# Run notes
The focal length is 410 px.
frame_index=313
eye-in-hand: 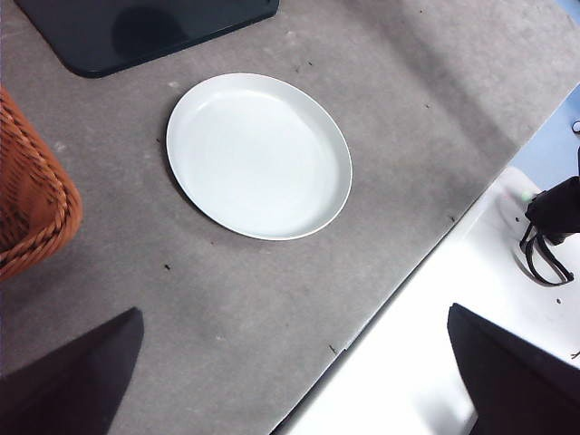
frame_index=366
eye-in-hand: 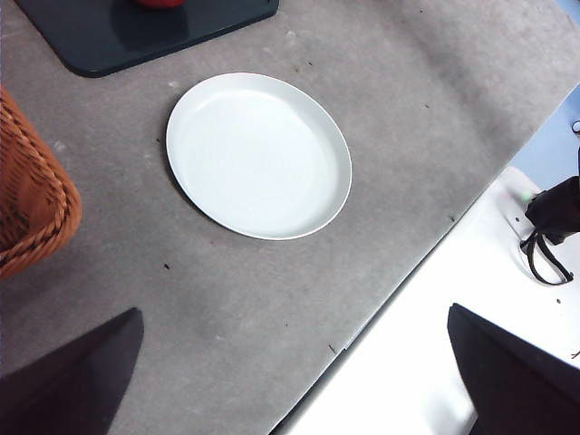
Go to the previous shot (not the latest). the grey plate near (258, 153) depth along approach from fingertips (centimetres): 31
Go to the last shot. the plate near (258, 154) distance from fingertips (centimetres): 31
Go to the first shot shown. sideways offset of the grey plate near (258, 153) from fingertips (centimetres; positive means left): 4
